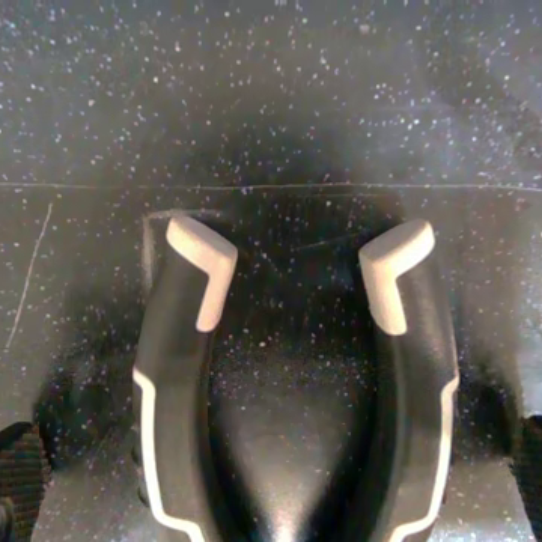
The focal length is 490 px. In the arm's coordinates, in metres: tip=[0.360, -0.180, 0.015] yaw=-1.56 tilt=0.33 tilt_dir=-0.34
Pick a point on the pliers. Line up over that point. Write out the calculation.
Pliers: pixel (398, 494)
Spot straight below the gripper: (270, 453)
Offset right in the picture ≈ 0.022 m
Offset up in the picture ≈ 0.000 m
Picture right, in the arm's axes = (cos(yaw), sin(yaw)) = (cos(-1.56), sin(-1.56)) = (0.011, -1.000)
Picture up, in the arm's axes = (-sin(yaw), cos(yaw)) = (1.000, 0.011)
Move = offset right × picture right + offset up × picture up = 0.022 × (0.011, -1.000) + 0.000 × (1.000, 0.011) = (0.000, -0.022) m
Target = tip + move = (0.360, -0.180) + (0.000, -0.022) = (0.360, -0.202) m
Length of the move = √(0.000² + (-0.022)²) = 0.022 m
Already lined up (within 0.02 m)? 0.022 ≥ 0.02, so no
